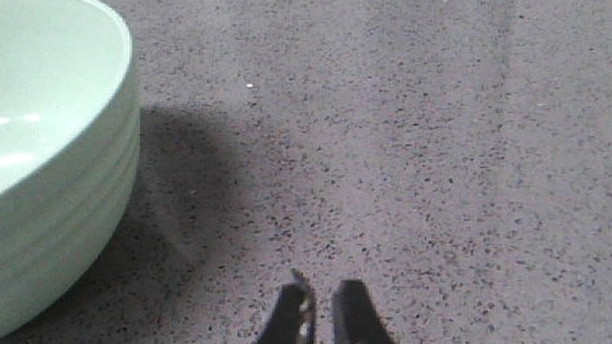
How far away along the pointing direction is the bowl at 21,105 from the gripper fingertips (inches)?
Along the gripper's pointing direction, the bowl at 21,105 lies ahead of the fingertips by 9.0 inches.
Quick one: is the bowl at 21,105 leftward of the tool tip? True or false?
True.
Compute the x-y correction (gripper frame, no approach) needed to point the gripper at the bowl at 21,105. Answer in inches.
The in-plane displacement from the gripper axis to the bowl at 21,105 amounts to 6.1 inches left and 0.9 inches down.
